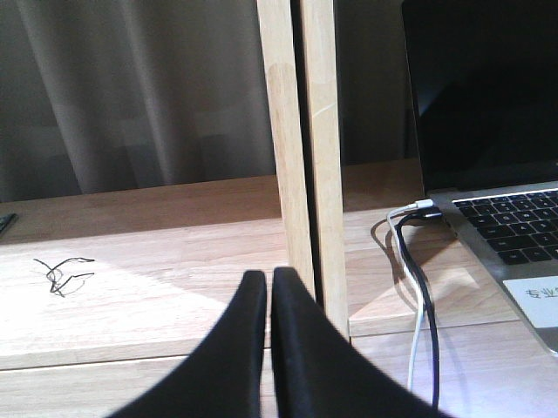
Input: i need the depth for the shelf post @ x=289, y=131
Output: 27.0 cm
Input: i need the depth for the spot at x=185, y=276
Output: 41.6 cm
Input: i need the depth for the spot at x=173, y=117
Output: 65.3 cm
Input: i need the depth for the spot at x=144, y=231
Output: 50.8 cm
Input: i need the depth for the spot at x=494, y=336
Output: 34.9 cm
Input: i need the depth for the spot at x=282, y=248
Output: 44.1 cm
